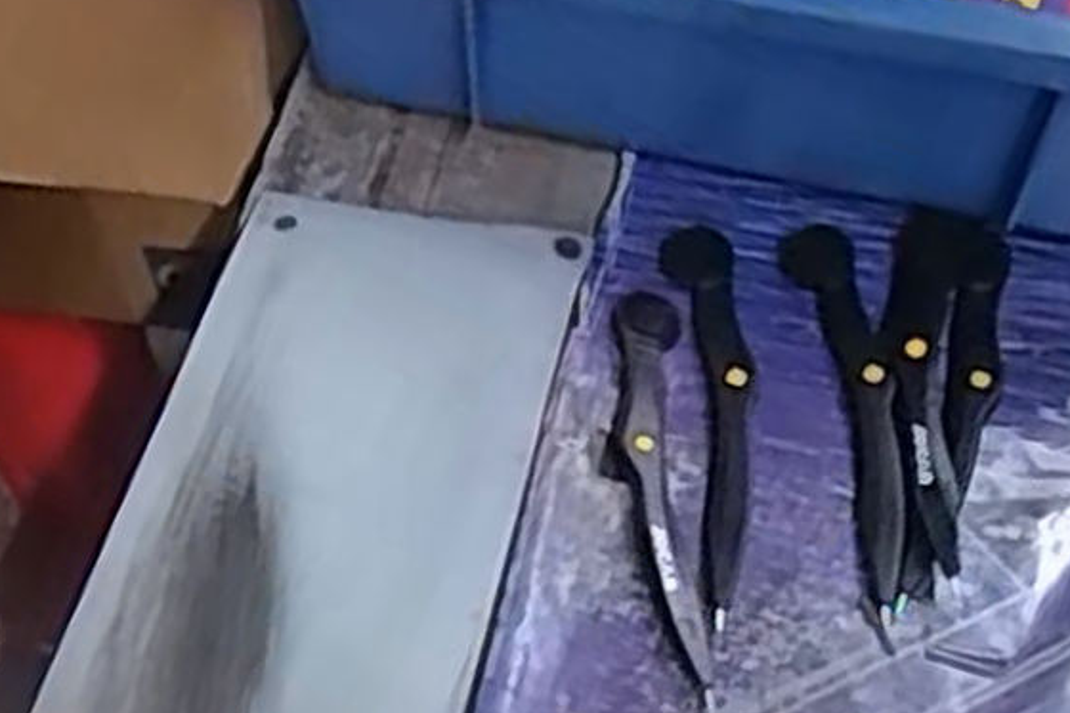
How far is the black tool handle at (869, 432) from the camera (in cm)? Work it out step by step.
Edge pixels: (788, 233), (888, 642)
Actual size ≈ 10.6 cm
Size in pixels = √((888 − 788)² + (642 − 233)²) = 421 px
Focal length ≈ 1520 px
Depth = focal length × actual size ÷ size in pixels = 1520 × 10.6 ÷ 421 = 38.3 cm
